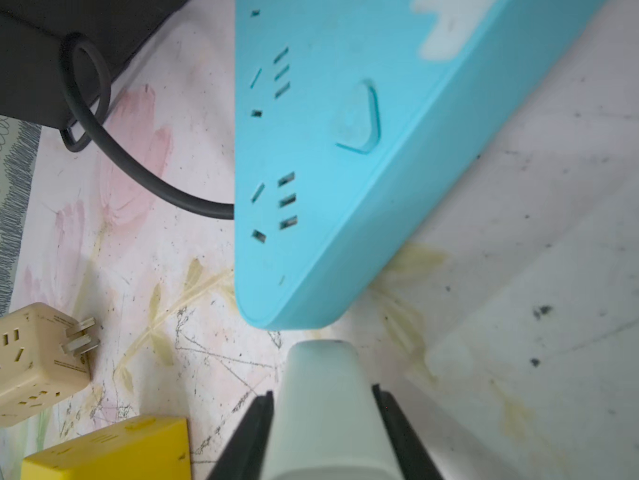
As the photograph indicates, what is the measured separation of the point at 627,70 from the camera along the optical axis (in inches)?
3.35

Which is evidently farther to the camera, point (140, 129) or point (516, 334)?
point (140, 129)

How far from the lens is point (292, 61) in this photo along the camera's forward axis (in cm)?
10.0

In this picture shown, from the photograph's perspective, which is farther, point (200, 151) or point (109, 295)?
point (109, 295)

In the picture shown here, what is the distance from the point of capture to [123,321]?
0.236 meters

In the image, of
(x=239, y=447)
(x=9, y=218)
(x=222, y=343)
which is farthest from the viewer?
(x=9, y=218)

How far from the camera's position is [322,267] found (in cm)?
8.5

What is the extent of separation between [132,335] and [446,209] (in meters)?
0.224

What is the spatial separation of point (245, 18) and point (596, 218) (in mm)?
138

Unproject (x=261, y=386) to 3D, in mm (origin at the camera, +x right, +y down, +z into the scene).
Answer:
(-28, 65, 153)

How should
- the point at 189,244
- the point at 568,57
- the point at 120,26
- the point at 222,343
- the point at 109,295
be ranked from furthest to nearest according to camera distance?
the point at 109,295, the point at 120,26, the point at 189,244, the point at 222,343, the point at 568,57

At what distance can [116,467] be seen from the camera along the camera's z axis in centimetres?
15.0

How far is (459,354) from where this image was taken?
0.105 metres

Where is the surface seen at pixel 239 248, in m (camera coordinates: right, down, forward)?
(-0.027, 0.002, 0.107)

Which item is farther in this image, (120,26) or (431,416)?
(120,26)

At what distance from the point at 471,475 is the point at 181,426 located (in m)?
0.149

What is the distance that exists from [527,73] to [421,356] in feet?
0.278

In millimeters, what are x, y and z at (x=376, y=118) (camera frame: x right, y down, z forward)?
(14, -27, 75)

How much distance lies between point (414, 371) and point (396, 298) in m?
0.024

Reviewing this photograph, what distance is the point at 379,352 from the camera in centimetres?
12.1

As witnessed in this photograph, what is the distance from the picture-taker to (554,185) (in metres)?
0.093

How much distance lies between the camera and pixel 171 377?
19.6 centimetres
